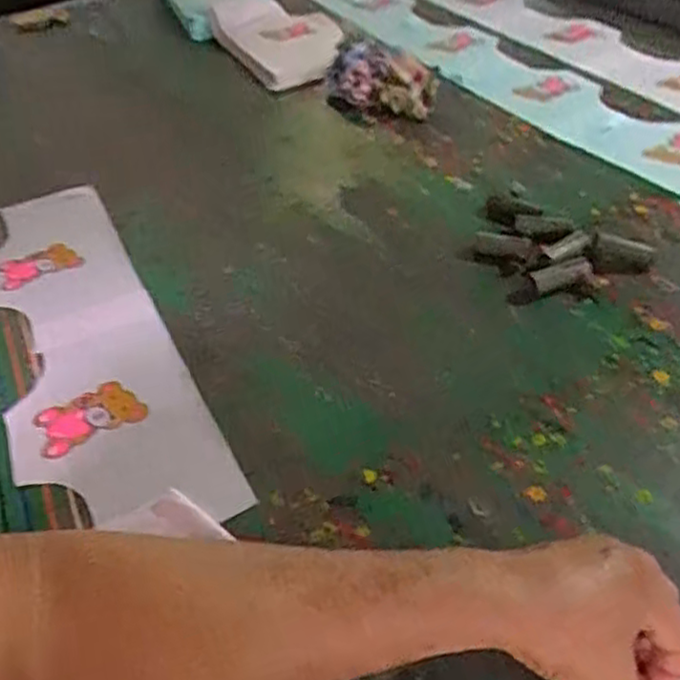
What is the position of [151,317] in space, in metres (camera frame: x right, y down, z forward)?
(-0.186, -0.022, 0.695)

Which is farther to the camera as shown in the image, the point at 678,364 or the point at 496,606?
the point at 678,364

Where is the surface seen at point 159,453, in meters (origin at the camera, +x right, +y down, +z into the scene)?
(-0.145, 0.091, 0.567)

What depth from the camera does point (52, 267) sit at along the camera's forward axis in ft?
2.589

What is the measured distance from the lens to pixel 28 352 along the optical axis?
680mm

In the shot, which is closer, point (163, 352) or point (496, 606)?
point (496, 606)

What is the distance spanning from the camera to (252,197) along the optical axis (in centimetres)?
91.4

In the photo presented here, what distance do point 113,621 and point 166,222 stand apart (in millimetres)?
692

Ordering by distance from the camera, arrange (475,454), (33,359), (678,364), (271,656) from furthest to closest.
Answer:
(33,359) > (678,364) > (475,454) > (271,656)

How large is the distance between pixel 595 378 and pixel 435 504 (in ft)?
0.623

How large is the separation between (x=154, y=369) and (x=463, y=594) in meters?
0.391

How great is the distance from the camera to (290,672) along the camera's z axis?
321 millimetres

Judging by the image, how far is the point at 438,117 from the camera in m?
1.010

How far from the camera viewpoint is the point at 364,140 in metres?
0.984

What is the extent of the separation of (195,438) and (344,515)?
14.6 cm

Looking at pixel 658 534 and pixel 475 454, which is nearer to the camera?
pixel 658 534

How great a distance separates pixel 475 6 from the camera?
1.803 m

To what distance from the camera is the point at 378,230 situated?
80.1 cm

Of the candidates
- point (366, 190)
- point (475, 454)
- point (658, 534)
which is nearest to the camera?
point (658, 534)

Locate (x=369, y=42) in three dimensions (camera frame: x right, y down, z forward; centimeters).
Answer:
(4.6, -47.4, 112.2)

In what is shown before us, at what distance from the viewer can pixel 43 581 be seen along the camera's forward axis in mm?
291

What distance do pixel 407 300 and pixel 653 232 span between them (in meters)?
0.280

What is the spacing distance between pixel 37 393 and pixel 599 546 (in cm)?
48.0
